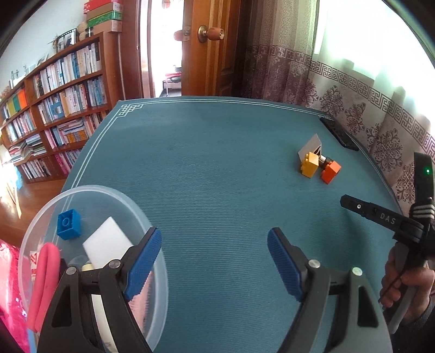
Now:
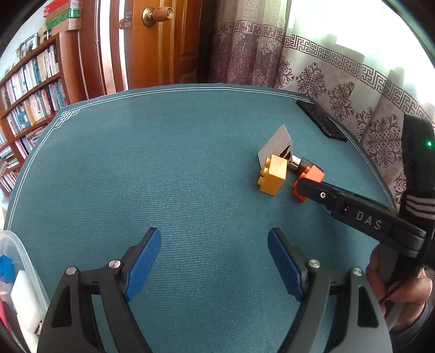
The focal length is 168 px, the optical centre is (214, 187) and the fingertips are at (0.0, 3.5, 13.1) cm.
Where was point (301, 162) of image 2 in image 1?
[326, 159]
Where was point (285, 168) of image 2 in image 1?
[318, 161]
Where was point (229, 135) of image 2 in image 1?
[277, 139]
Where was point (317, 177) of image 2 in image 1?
[337, 168]
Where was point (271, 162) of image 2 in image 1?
[309, 156]
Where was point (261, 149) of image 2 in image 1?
[300, 149]
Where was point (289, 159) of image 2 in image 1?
[319, 156]
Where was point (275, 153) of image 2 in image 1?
[311, 151]
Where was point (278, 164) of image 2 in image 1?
[314, 158]
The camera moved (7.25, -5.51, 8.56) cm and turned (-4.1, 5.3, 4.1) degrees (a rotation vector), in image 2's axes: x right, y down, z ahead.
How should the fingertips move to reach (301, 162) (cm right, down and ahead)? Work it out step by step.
Match in image 1: (326, 159)
Lens distortion: too large to triangulate
Estimated depth: about 19.1 cm
Right of the camera: about 11.0 cm
Down from the camera: about -3.2 cm
Offset = (right, down, depth) - fingertips = (11.0, -3.2, 19.1) - (0.0, 3.5, 13.1) = (11.0, -6.7, 6.0) cm
Between the fingers? no
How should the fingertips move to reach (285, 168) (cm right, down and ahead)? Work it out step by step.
Match in image 1: (318, 161)
Lens distortion: too large to triangulate
Estimated depth: about 16.9 cm
Right of the camera: about 7.7 cm
Down from the camera: about -2.1 cm
Offset = (right, down, depth) - fingertips = (7.7, -2.1, 16.9) - (0.0, 3.5, 13.1) = (7.7, -5.6, 3.8) cm
Between the fingers? no
